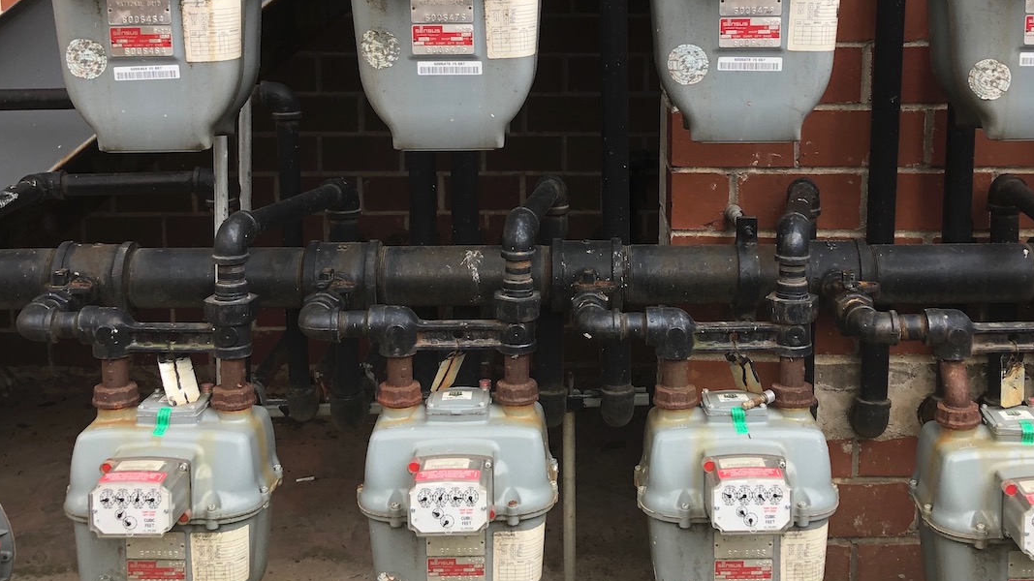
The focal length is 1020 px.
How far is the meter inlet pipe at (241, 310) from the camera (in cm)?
171.5
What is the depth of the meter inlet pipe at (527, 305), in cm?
170.9
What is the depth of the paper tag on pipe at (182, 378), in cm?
173.6
